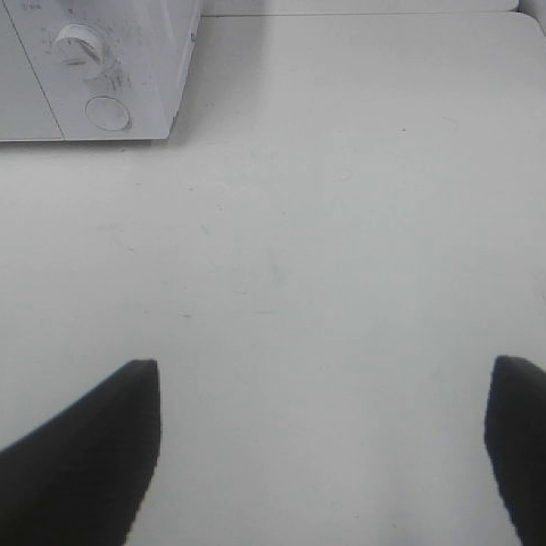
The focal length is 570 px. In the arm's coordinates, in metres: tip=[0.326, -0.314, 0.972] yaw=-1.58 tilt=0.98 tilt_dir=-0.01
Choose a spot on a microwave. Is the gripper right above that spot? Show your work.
Microwave: pixel (75, 63)
Going straight down, the gripper lands: below the picture
Gap right in the picture ≈ -0.183 m
Gap up in the picture ≈ 0.328 m
Picture right, in the arm's axes = (cos(yaw), sin(yaw)) = (cos(-1.58), sin(-1.58)) = (-0.009, -1.000)
Picture up, in the arm's axes = (-sin(yaw), cos(yaw)) = (1.000, -0.009)
Move = gap right · picture right + gap up · picture up = -0.183 · (-0.009, -1.000) + 0.328 · (1.000, -0.009) = (0.330, 0.180) m
New position = tip + move = (0.326, -0.314) + (0.330, 0.180) = (0.656, -0.134) m
Length of the move = √(0.330² + 0.180²) = 0.376 m
Lined up (within 0.02 m)? 0.376 ≥ 0.02, so no
